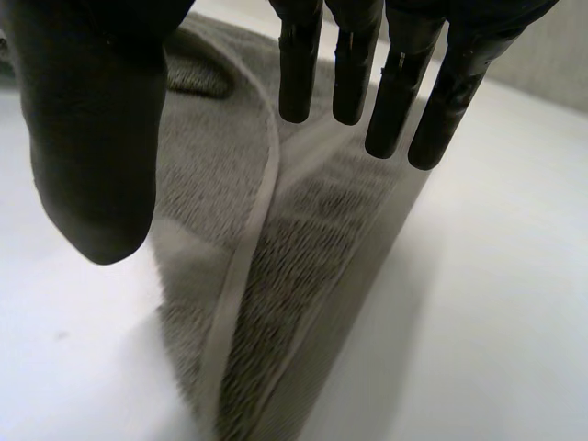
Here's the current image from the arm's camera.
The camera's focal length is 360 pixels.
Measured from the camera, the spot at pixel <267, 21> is 59.6 cm away.
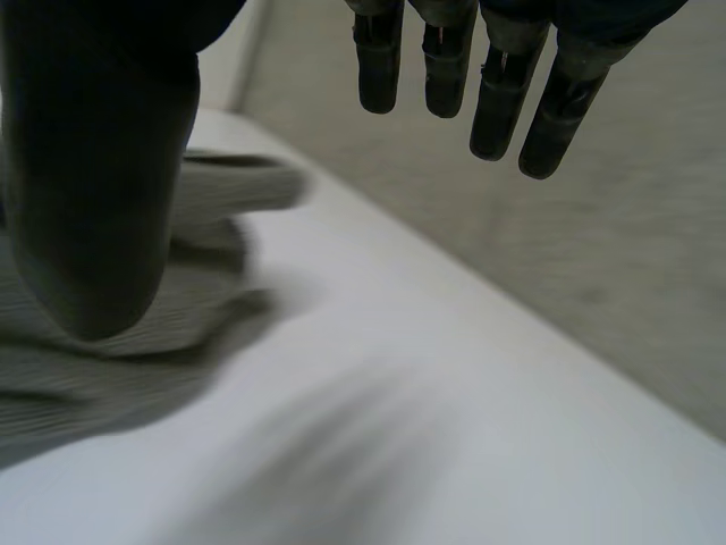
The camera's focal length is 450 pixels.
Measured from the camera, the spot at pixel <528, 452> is 39.0 cm away.
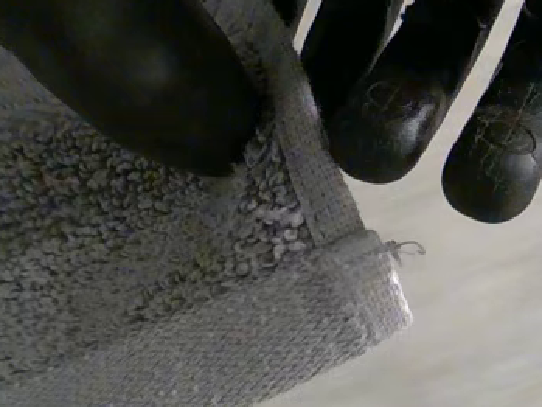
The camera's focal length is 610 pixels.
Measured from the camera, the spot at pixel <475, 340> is 55.0 cm away.
